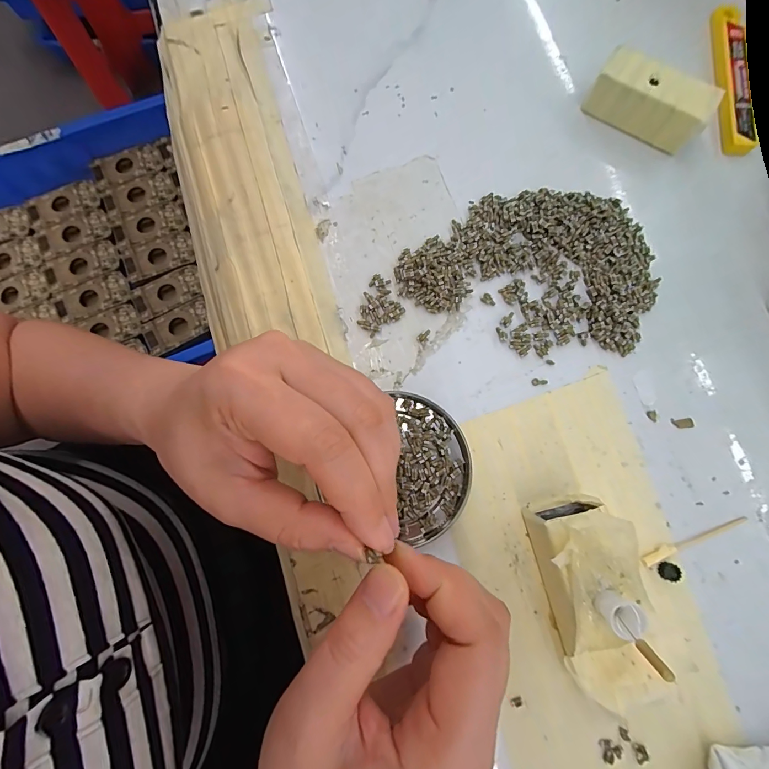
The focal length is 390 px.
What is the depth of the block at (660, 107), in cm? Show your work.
Endpoints: (598, 75), (705, 127)
Real span ≈ 7.1 cm
Span in pixels = sqrt((705 - 598)^2 + (127 - 75)^2) = 119 px
Distance from the camera = focal length * real span / span in pixels = 390 * 7.1 / 119 = 23.3 cm
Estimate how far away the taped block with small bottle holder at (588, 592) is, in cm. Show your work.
Endpoints: (561, 499), (623, 715)
Real span ≈ 10.3 cm
Span in pixels = sqrt((623 - 561)^2 + (715 - 499)^2) = 225 px
Distance from the camera = focal length * real span / span in pixels = 390 * 10.3 / 225 = 17.9 cm
